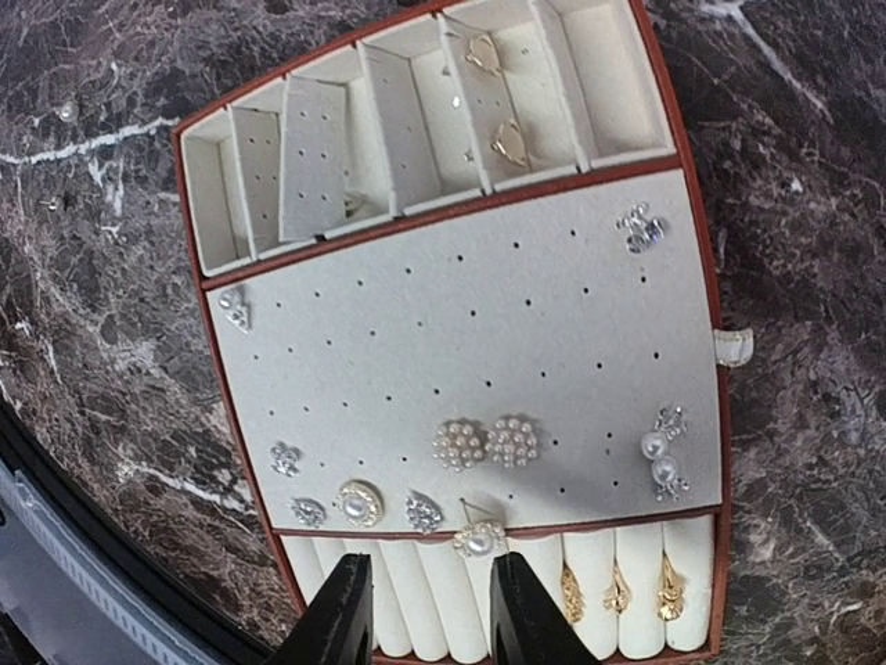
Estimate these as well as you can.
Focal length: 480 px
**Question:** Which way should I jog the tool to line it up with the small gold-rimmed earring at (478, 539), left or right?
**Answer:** right

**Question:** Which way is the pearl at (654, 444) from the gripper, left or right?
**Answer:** right

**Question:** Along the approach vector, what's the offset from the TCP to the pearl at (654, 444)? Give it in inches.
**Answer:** 0.9 in

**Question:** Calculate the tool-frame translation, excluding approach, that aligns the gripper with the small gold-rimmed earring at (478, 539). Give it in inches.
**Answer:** 0.5 in to the right / 0.9 in down

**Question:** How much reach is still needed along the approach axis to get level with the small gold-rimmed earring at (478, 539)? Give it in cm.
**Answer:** 2.9 cm

